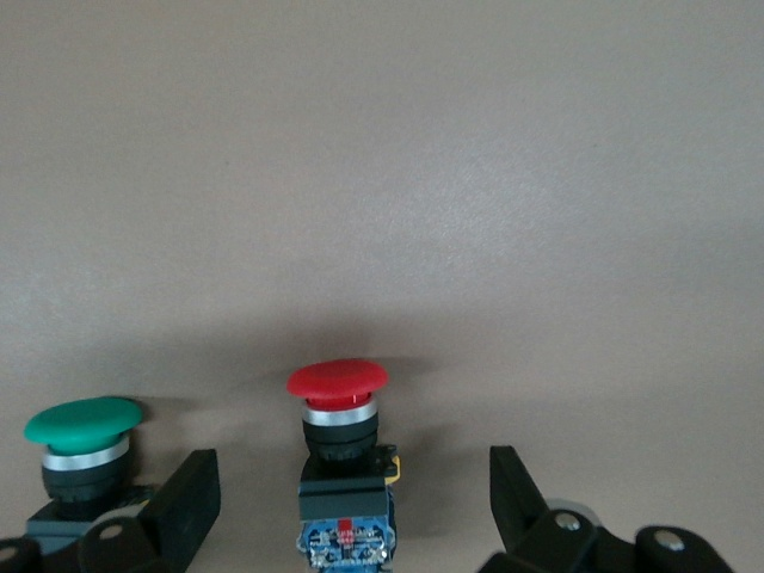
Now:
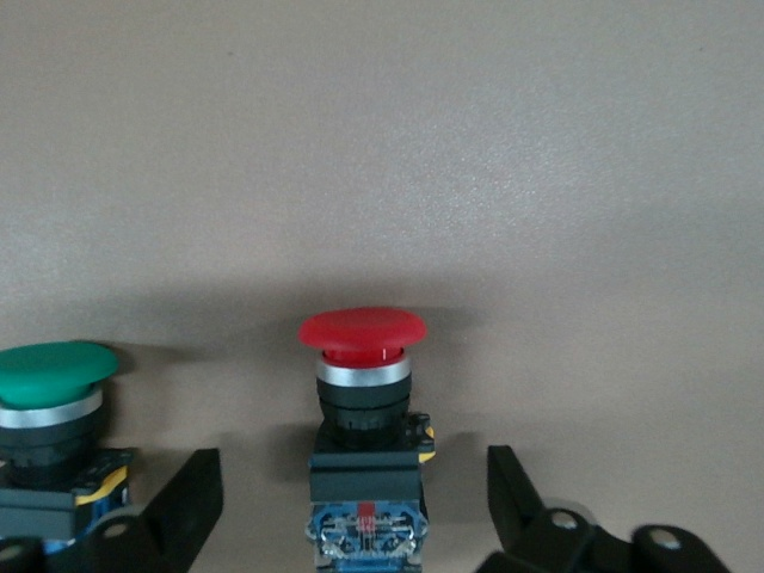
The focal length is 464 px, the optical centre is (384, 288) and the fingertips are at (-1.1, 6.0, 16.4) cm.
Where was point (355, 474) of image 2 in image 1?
[335, 496]
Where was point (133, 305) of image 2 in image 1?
[152, 365]
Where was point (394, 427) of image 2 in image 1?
[365, 457]
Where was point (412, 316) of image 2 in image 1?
[377, 367]
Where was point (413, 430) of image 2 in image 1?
[382, 458]
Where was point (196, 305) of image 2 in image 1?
[204, 363]
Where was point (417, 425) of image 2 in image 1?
[385, 454]
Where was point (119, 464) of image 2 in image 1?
[143, 498]
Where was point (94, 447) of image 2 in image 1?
[123, 484]
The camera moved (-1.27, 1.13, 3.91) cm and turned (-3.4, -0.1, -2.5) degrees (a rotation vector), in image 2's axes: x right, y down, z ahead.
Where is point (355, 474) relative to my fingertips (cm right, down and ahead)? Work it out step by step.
Same point in image 1: (335, 496)
Lens distortion: small
With the camera's turn undone = (335, 496) rotated by (3.4, 0.1, 2.5) degrees = (329, 461)
Shift in x = 329 - 355 = -26 px
Pixels from centre = 329 - 384 = -55 px
Depth = (focal length * move right - pixels from centre * move ahead) / shift = (464 * (-1.27) - (-55) * 3.91) / (-26) = (-589.28 - (-215.05)) / (-26) = -374.23 / (-26) = 14.4 cm
Right of the camera = (x - centre x) * depth / focal length = (355 - 384) * 14.4 / 464 = -0.9 cm
Down from the camera = (y - centre y) * depth / focal length = (474 - 288) * 14.4 / 464 = 5.8 cm
From the fingertips = (right, down, depth) - fingertips = (-0.9, 5.8, 14.4) - (-1.1, 6.0, 16.4) = (0.2, -0.2, -2.0) cm
Would the fingertips close on that exact spot? yes
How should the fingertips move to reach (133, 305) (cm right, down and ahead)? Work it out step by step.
Same point in image 1: (152, 365)
Lens distortion: small
With the camera's turn undone = (152, 365) rotated by (3.4, 0.1, 2.5) degrees = (152, 327)
Shift in y = 327 - 305 = 22 px
Pixels from centre = 327 - 288 = 39 px
Depth = (focal length * move down - pixels from centre * move ahead) / shift = (464 * 1.13 - 39 * 3.91) / 22 = (524.32 - 152.49) / 22 = 371.83 / 22 = 16.9 cm
Right of the camera ≈ -9.3 cm
Down from the camera ≈ 0.6 cm
From the fingertips = (right, down, depth) - fingertips = (-9.3, 0.6, 16.9) - (-1.1, 6.0, 16.4) = (-8.2, -5.4, 0.5) cm
Would the fingertips close on that exact spot? no
